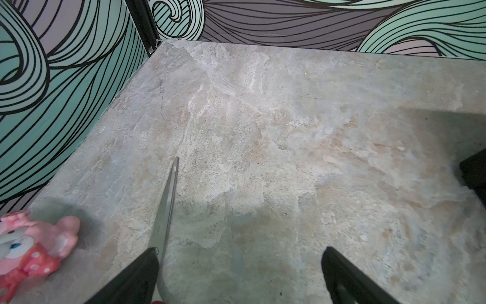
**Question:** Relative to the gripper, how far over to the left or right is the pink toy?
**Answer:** Left by 13.8cm

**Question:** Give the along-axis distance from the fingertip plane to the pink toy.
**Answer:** 1.9cm

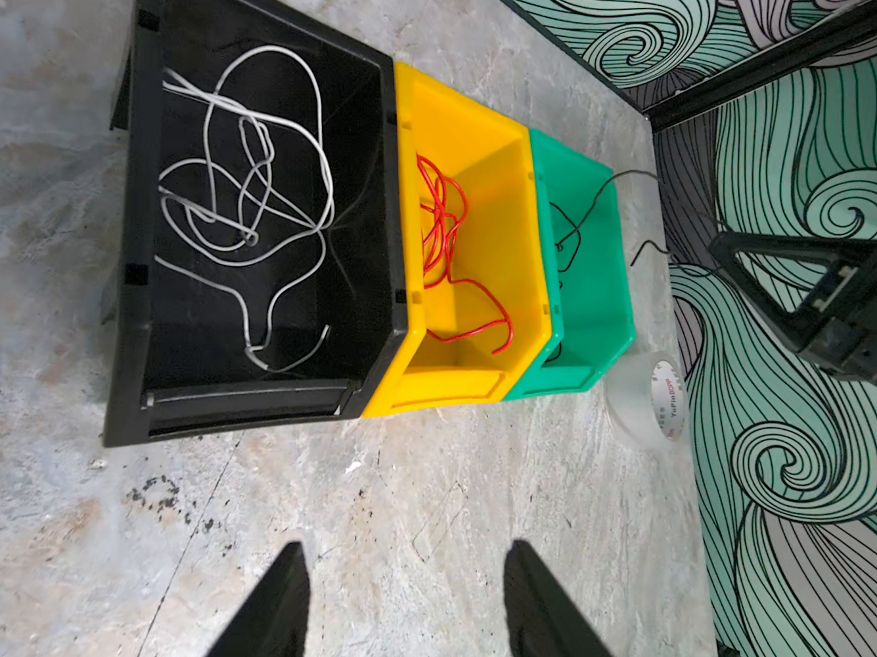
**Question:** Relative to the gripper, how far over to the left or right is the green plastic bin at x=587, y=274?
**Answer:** Right by 16.6cm

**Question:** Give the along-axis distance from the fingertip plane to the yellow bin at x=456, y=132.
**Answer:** 24.9cm

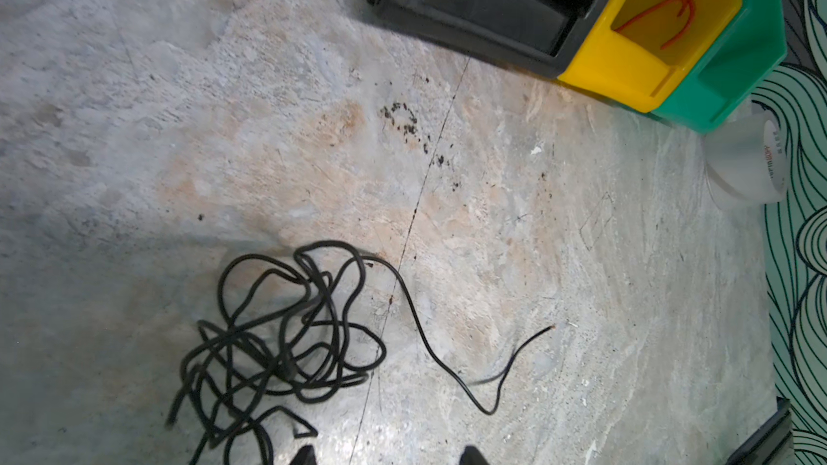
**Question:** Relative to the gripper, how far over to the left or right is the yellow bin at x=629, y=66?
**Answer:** Right by 15.8cm

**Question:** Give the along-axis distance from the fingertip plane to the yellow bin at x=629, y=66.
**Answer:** 17.9cm

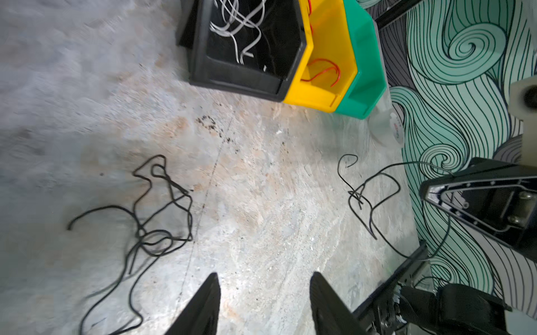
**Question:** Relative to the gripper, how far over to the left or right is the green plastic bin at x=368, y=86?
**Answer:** Right by 21.3cm

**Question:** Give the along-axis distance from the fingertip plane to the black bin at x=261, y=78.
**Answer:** 17.4cm

